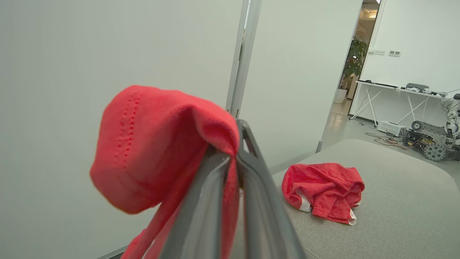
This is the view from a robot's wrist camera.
For the garment at pixel (x=323, y=186), the width is 7 in.
Measured from the camera, the garment at pixel (x=323, y=186) is 19 in away.
The grey seat at pixel (x=411, y=237) has a depth from the camera of 17 in.
